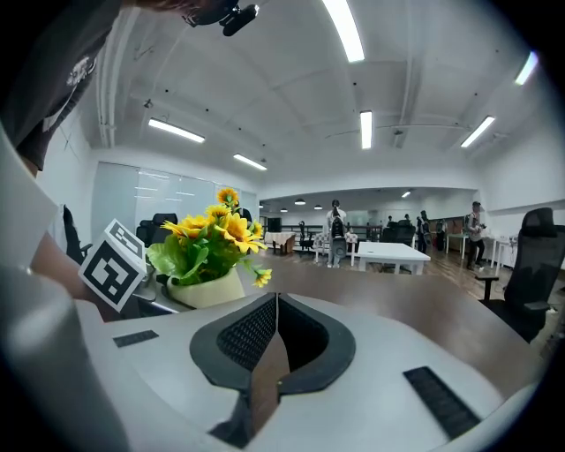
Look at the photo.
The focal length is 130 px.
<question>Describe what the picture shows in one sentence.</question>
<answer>A gripper's wide-angle view shows a pot of yellow flowers on a brown table in a bright office with white tables, black chairs and several people in the background.</answer>
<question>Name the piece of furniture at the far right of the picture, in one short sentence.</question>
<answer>It is a black office chair.</answer>
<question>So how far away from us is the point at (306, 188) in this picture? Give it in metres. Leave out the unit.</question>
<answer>4.93</answer>
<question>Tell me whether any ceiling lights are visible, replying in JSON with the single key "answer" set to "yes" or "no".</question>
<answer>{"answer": "yes"}</answer>
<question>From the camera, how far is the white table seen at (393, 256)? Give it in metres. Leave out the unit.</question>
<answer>0.88</answer>
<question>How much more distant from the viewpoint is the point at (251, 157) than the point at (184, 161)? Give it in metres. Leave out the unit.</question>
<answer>1.67</answer>
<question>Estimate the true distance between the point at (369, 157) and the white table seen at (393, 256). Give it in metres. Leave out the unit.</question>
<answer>4.28</answer>
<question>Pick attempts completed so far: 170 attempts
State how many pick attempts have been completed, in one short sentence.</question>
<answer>170 attempts have been completed.</answer>
